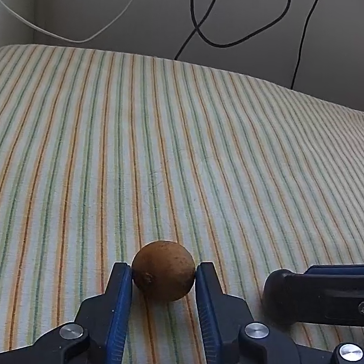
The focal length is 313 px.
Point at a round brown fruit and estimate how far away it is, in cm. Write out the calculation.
Position in the image: (163, 277)
Opposite edges: (152, 241), (175, 301)
Span in pixels = sqrt((175 - 152)^2 + (301 - 241)^2) = 64 px
Actual span: about 2.5 cm
Distance = focal length * actual span / span in pixels = 313 * 2.5 / 64 = 12.2 cm
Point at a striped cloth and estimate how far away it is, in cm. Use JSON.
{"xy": [68, 158], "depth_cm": 17.0}
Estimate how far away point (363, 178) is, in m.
0.225
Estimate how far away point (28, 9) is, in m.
0.318
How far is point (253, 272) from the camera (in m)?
0.147
